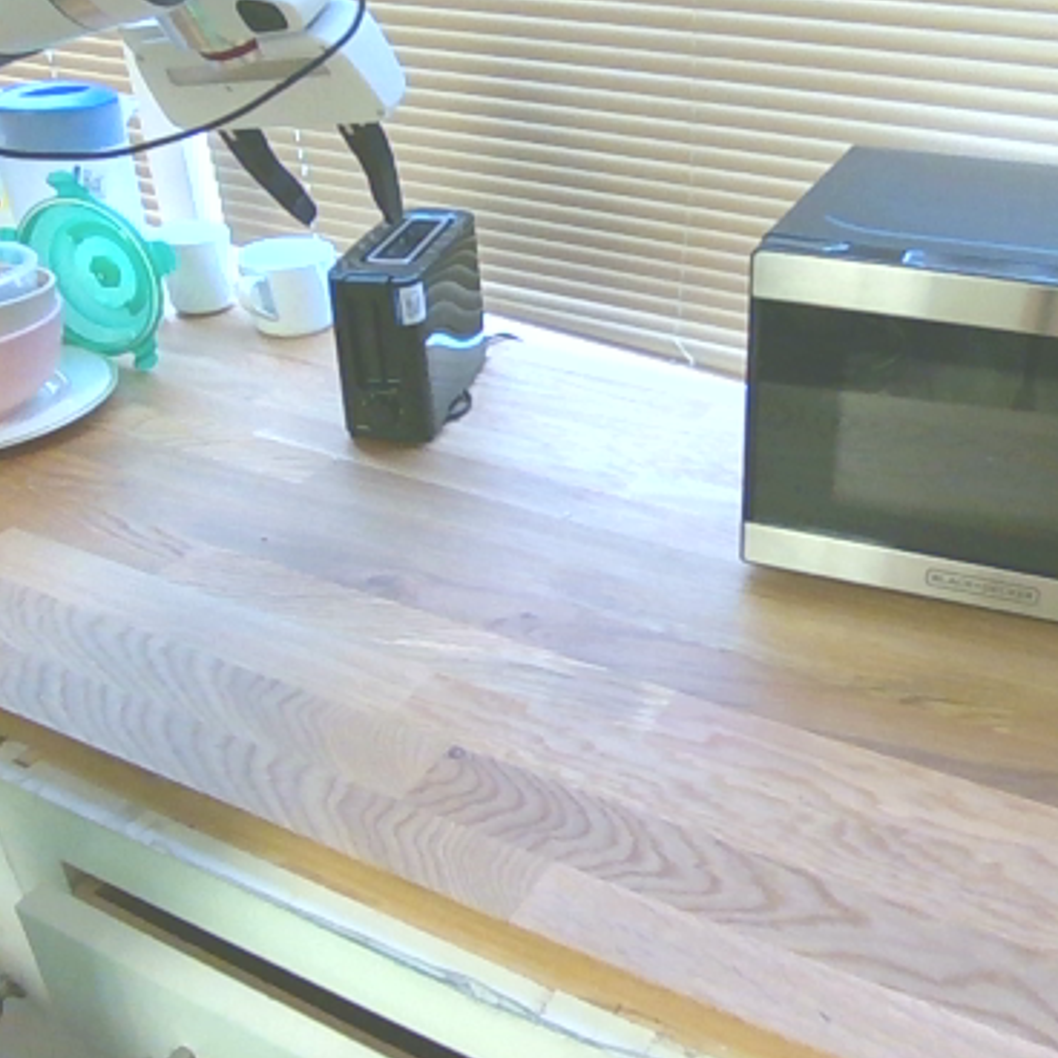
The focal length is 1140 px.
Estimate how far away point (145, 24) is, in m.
0.793
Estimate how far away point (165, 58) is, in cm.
80.1
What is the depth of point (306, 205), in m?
0.901
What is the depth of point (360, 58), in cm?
74.4
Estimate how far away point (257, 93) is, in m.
0.797
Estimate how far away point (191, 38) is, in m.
0.738
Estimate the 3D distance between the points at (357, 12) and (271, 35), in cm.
5.7
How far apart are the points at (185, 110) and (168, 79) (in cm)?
2.6
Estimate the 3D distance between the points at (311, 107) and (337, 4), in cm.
8.1
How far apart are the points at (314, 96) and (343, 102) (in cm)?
2.2
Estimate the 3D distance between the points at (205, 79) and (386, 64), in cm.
14.3
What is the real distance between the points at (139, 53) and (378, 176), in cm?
17.9
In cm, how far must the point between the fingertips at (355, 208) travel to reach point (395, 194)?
5.3
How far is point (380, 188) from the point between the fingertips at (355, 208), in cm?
5.7
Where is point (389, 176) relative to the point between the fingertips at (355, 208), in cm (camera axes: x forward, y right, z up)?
-4.6, 3.9, 1.2
